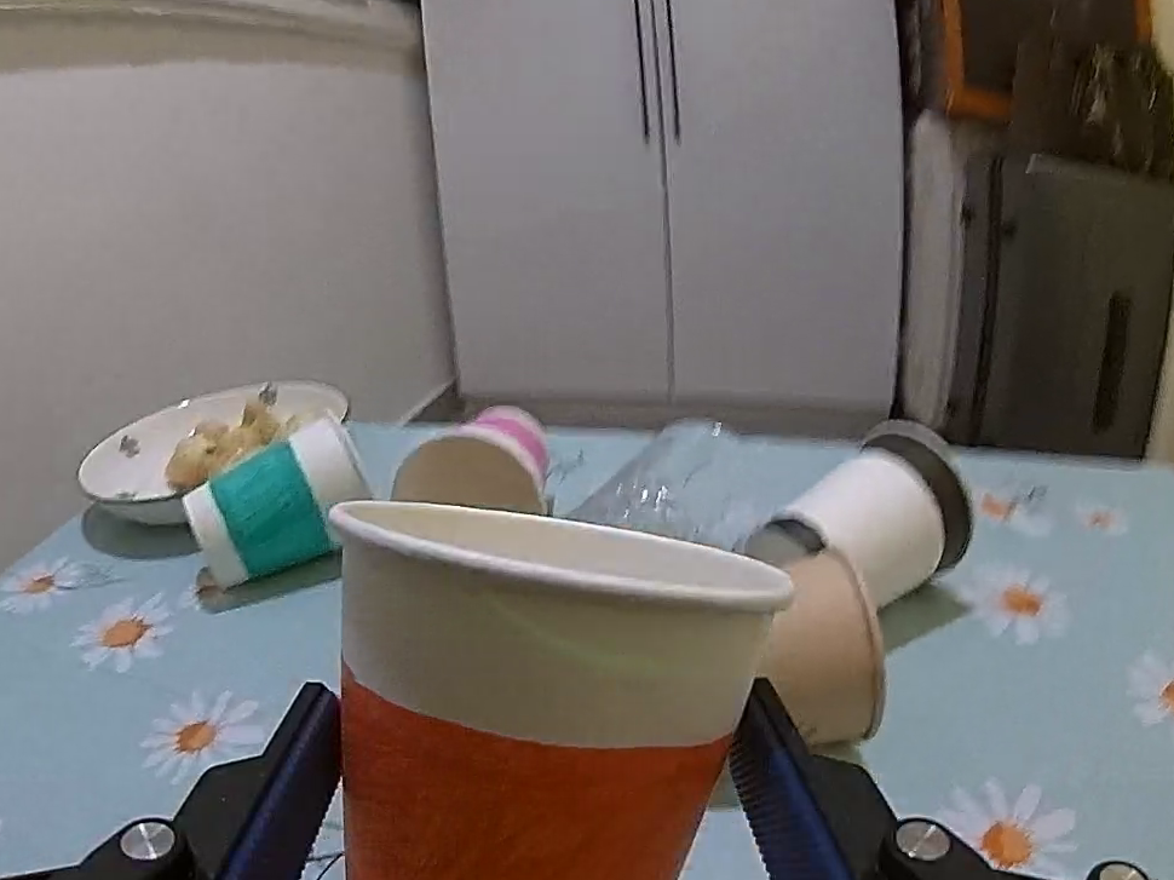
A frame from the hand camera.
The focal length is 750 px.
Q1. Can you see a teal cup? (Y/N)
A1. Y.

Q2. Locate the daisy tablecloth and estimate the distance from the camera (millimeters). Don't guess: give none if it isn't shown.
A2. x=1085, y=775, 205 mm

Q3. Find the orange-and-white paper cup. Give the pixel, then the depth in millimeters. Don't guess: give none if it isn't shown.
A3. x=540, y=799, 90 mm

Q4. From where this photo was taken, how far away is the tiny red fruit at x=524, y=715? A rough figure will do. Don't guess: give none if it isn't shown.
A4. none

